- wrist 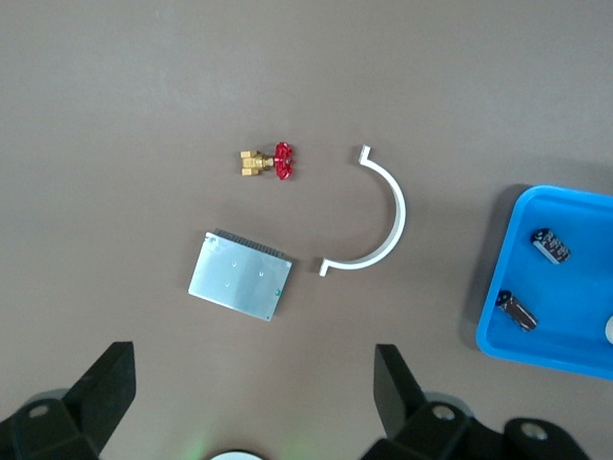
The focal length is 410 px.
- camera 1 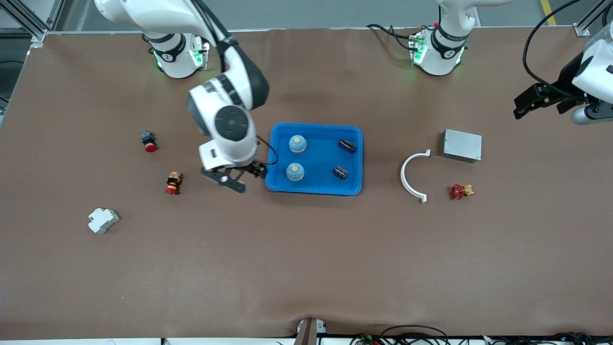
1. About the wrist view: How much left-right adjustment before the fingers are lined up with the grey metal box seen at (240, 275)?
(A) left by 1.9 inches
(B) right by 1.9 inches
A
